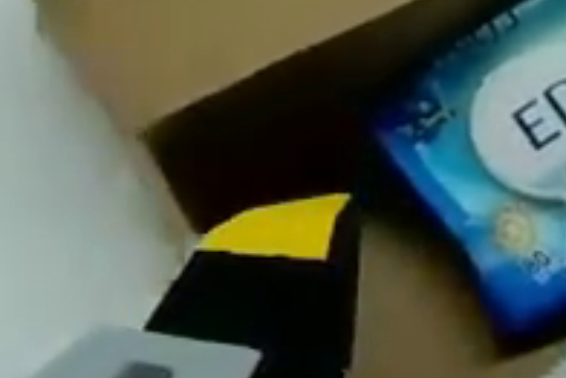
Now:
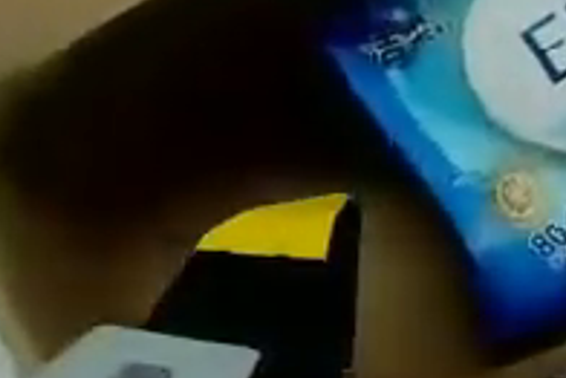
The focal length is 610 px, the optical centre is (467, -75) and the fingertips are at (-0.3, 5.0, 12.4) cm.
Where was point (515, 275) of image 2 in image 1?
[511, 289]
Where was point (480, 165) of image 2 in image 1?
[484, 210]
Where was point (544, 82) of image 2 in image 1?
[529, 149]
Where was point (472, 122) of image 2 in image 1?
[477, 179]
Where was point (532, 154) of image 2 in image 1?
[522, 201]
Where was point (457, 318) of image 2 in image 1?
[465, 323]
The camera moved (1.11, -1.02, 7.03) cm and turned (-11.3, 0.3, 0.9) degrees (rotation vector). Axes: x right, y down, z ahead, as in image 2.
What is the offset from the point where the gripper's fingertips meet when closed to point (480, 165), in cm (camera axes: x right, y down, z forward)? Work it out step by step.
Match in image 1: (484, 210)
Lens distortion: too large to triangulate
Depth by eye ≈ 14.1 cm
Right of the camera ≈ 0.3 cm
Down from the camera ≈ 5.9 cm
Offset = (right, down, depth) - fingertips = (0.3, 5.9, 14.1) - (-0.3, 5.0, 12.4) = (0.6, 0.9, 1.7) cm
Between the fingers? no
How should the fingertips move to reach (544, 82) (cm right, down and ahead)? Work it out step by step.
Match in image 1: (529, 149)
Lens distortion: too large to triangulate
Depth by eye ≈ 15.1 cm
Right of the camera = (x - centre x) * depth / focal length = (544 - 467) * 15.1 / 610 = 1.9 cm
Down from the camera = (y - centre y) * depth / focal length = (82 - (-75)) * 15.1 / 610 = 3.9 cm
Offset = (right, down, depth) - fingertips = (1.9, 3.9, 15.1) - (-0.3, 5.0, 12.4) = (2.2, -1.1, 2.7) cm
Between the fingers? no
